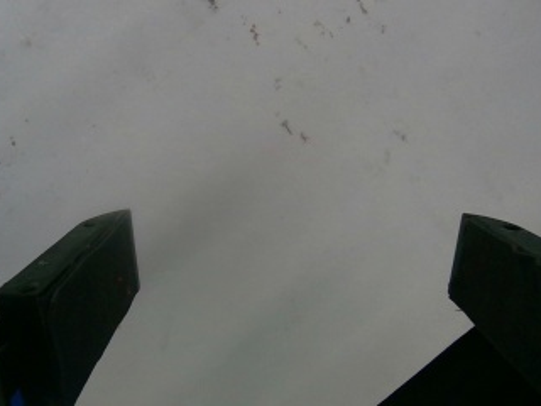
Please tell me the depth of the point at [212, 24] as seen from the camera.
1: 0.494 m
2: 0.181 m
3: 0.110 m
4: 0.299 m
2
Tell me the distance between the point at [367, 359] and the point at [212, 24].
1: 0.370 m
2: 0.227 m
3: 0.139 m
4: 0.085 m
2
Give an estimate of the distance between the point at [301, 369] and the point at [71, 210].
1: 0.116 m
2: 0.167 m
2
